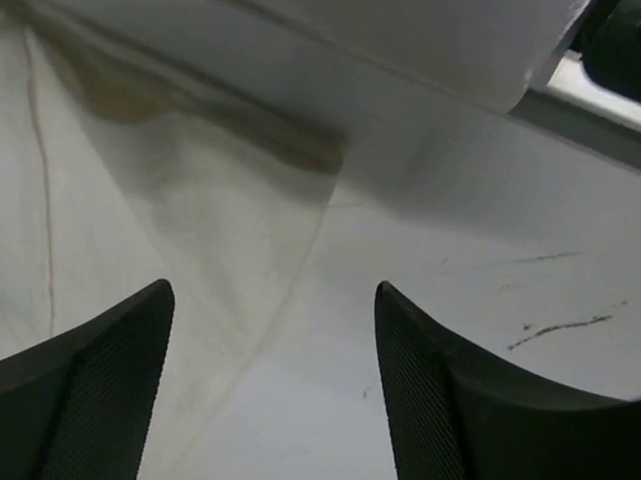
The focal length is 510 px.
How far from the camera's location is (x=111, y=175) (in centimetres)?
19.3

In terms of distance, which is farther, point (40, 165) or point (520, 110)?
point (40, 165)

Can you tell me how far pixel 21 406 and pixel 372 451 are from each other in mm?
268

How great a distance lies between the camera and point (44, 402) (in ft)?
0.237

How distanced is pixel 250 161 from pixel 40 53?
0.078 meters

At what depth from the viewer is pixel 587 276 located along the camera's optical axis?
0.165 meters

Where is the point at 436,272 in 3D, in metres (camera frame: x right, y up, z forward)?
(0.041, -0.011, 0.182)

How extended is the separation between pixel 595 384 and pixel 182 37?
195mm

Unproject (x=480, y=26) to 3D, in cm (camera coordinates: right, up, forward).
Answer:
(3.5, 4.7, 11.2)

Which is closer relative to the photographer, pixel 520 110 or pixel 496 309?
pixel 520 110

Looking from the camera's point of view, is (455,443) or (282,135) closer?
(455,443)

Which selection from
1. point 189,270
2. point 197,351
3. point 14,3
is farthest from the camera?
point 197,351

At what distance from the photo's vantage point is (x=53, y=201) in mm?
217

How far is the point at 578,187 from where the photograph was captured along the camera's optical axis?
0.471 feet

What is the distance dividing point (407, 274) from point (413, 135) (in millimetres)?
59

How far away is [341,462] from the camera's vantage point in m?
0.330

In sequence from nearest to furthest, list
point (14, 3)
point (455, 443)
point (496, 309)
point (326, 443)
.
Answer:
point (455, 443) < point (14, 3) < point (496, 309) < point (326, 443)

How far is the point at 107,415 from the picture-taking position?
3.83 inches

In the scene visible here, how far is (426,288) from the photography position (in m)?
0.190

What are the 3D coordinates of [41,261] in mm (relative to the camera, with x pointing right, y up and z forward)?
(-147, -12, 257)

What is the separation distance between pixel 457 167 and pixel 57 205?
171mm

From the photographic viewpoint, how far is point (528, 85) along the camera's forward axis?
0.388ft

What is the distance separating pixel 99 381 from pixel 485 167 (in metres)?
0.114
